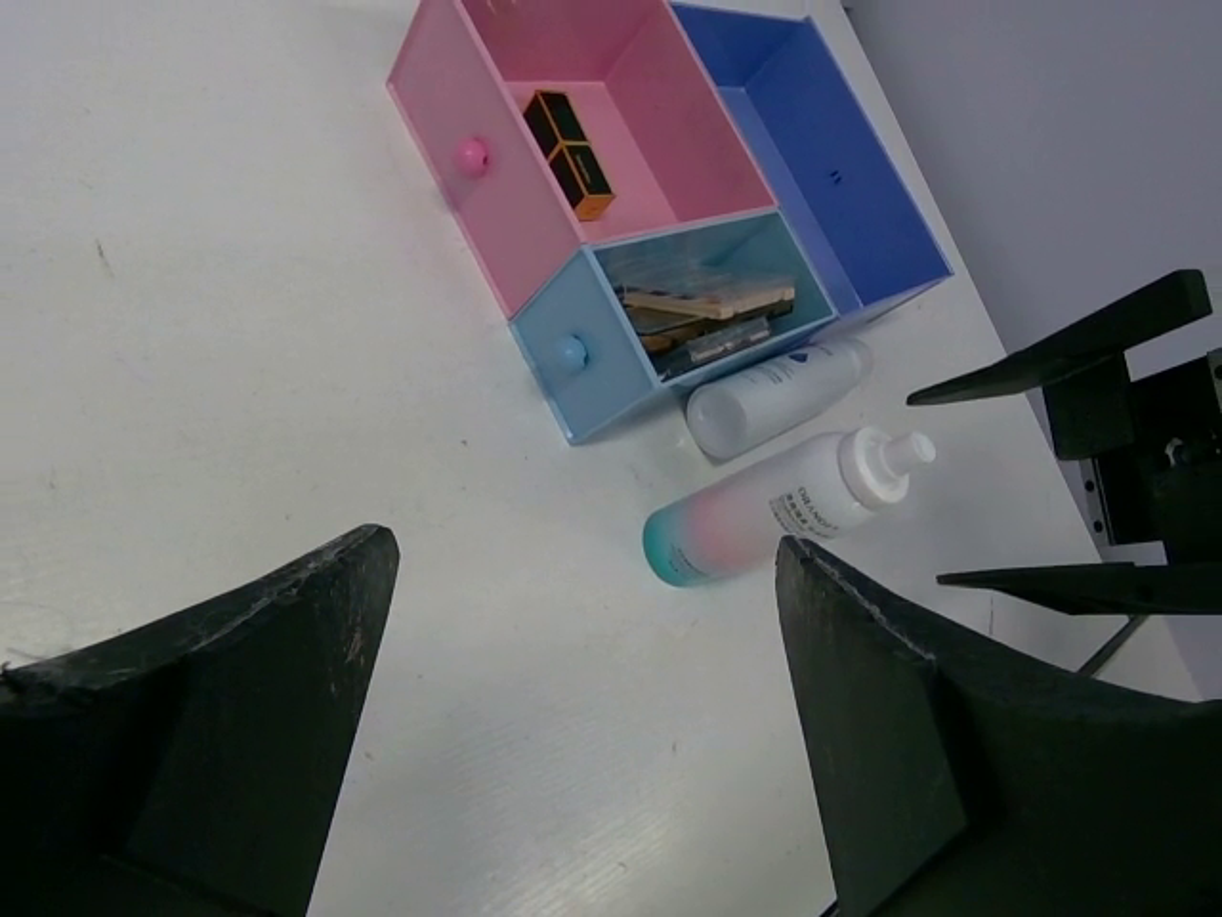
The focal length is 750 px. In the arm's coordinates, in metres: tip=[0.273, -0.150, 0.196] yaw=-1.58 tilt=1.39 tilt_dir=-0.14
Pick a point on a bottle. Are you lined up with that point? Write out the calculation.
Bottle: at (825, 486)
Spot straight below the gripper: (325, 688)
Error right in the image ≈ 0.152 m
Error up in the image ≈ 0.078 m
Image right, in the arm's axes = (cos(yaw), sin(yaw)) = (cos(-1.58), sin(-1.58)) = (-0.009, -1.000)
Image up, in the arm's axes = (-sin(yaw), cos(yaw)) = (1.000, -0.009)
Move = error right · image right + error up · image up = 0.152 · (-0.009, -1.000) + 0.078 · (1.000, -0.009) = (0.077, -0.153) m
Goal = tip + move = (0.273, -0.150) + (0.077, -0.153) = (0.350, -0.303) m
Distance to move = √(0.077² + (-0.153)²) = 0.171 m
Lined up (within 0.02 m)? 0.171 ≥ 0.02, so no
